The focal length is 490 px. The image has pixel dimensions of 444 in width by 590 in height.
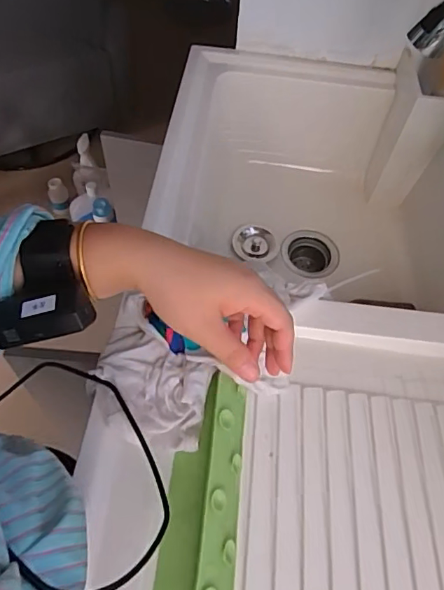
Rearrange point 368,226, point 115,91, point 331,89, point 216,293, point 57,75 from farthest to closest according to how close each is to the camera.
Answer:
point 115,91, point 57,75, point 368,226, point 331,89, point 216,293

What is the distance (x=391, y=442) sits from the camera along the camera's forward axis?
559 millimetres

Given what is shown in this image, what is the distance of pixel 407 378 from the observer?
0.583 meters

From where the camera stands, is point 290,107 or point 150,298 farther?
point 290,107

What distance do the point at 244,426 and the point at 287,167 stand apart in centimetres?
62.0

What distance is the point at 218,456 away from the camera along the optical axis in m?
0.496

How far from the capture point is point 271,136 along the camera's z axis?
3.138 feet

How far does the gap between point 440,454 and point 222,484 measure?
0.248 metres

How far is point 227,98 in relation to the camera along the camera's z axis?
0.898 meters

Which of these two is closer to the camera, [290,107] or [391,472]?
[391,472]

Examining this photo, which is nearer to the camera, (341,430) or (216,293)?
(216,293)

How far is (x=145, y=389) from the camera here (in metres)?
0.541

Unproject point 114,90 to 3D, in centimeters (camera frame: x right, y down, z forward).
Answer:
(-36.8, -71.1, 159.7)

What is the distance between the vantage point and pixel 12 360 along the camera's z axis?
816 mm

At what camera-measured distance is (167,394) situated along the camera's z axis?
0.536 meters

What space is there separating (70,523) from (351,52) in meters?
0.828

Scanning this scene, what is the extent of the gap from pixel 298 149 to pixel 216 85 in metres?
0.217

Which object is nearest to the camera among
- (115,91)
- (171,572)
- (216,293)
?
(216,293)

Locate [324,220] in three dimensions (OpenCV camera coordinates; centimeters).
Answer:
(21.8, -16.3, 100.8)

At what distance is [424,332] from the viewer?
0.604 metres

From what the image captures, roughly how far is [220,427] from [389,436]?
0.193 metres

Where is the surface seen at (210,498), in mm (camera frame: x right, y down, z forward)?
(-8, 174, 478)

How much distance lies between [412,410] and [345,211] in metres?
0.523
